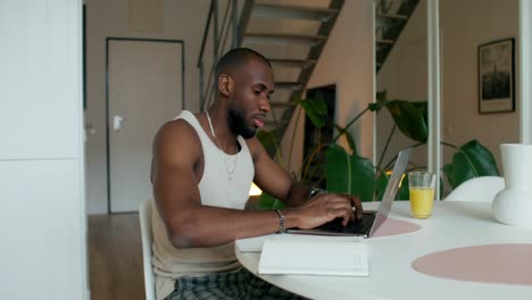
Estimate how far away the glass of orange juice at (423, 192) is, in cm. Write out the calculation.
Endpoints: (421, 171), (421, 218)
Real size ≈ 13.8 cm
Size in pixels = 218 − 171 = 47 px
Focal length ≈ 490 px
Depth = focal length × real size ÷ size in pixels = 490 × 13.8 ÷ 47 = 143.9 cm
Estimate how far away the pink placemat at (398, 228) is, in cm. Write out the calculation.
Endpoints: (374, 232), (421, 227)
Real size ≈ 12.5 cm
Size in pixels = √((421 − 374)² + (232 − 227)²) = 47 px
Depth = focal length × real size ÷ size in pixels = 490 × 12.5 ÷ 47 = 130.3 cm
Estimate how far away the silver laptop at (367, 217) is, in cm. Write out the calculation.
Endpoints: (292, 233), (412, 148)
Real size ≈ 37.9 cm
Size in pixels = √((412 − 292)² + (233 − 148)²) = 147 px
Depth = focal length × real size ÷ size in pixels = 490 × 37.9 ÷ 147 = 126.3 cm
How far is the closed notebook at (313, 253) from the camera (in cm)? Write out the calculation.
Endpoints: (259, 255), (368, 257)
Real size ≈ 20.4 cm
Size in pixels = √((368 − 259)² + (257 − 255)²) = 109 px
Depth = focal length × real size ÷ size in pixels = 490 × 20.4 ÷ 109 = 91.7 cm
